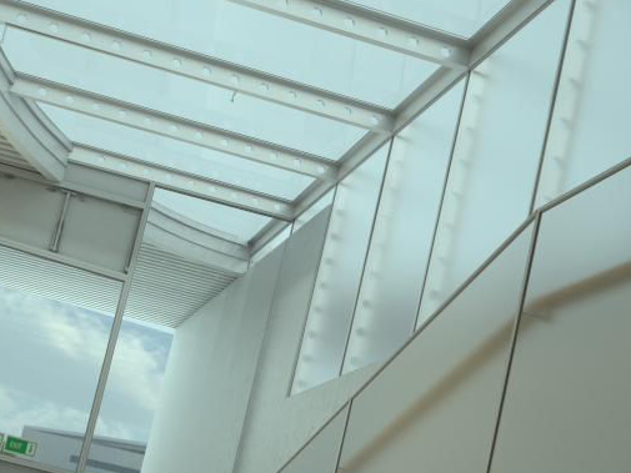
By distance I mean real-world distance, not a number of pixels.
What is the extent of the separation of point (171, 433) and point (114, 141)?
371 cm

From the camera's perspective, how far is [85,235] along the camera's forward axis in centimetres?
1370

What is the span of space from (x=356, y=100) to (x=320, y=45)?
1103mm

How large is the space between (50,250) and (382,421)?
9598 millimetres

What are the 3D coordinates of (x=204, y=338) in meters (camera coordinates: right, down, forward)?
(-1.44, 1.32, 13.80)

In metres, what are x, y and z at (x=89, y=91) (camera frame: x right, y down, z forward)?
(-2.52, -1.56, 12.25)

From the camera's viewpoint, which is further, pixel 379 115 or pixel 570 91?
pixel 379 115

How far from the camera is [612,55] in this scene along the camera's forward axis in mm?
7416

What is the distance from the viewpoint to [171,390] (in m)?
13.5

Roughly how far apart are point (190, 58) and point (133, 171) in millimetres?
3398

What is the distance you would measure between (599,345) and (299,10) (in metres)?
6.78

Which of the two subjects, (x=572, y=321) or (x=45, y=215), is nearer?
(x=572, y=321)

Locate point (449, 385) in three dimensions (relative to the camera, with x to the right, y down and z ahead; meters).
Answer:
(0.52, 0.57, 4.11)

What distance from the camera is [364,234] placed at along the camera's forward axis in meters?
11.4

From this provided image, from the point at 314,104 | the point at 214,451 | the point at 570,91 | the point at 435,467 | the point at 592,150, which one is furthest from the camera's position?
the point at 214,451

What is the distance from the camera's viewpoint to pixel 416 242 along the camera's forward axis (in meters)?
9.77

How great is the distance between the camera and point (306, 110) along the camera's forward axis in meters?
11.3

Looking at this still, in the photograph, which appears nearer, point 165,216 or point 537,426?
point 537,426

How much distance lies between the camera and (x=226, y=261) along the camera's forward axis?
1418 cm

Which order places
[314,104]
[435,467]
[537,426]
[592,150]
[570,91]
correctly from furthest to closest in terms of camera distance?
[314,104] > [570,91] > [592,150] > [435,467] > [537,426]

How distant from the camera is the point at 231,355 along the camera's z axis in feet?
45.5

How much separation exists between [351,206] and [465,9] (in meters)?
3.20

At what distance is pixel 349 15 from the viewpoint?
9686mm
